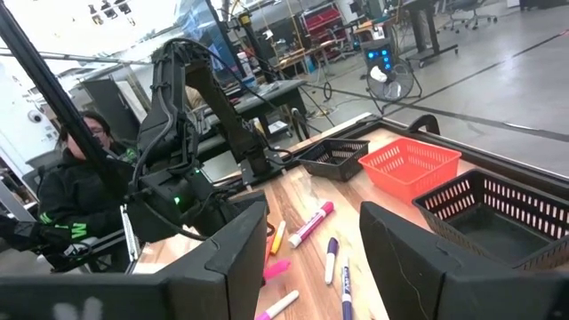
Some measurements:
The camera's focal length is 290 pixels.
Moving straight along its axis, the tool tip reaches the level of the marker at pixel column 297, row 238 after 33.0 cm.
Seen from the wrist camera, the marker at pixel column 297, row 238 sits off the gripper axis vertically, at 24.7 cm down.
